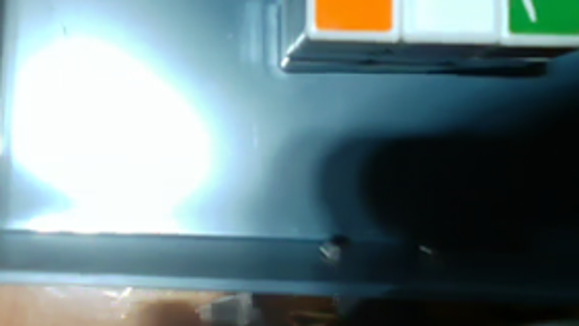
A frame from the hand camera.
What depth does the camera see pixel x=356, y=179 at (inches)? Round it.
9 inches
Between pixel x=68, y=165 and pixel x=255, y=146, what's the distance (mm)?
48 millimeters
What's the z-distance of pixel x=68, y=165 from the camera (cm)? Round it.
23 centimeters
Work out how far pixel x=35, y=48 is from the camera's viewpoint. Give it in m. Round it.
0.23 meters
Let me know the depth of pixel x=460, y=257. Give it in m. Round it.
0.23 meters
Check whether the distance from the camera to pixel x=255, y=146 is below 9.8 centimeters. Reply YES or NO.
NO
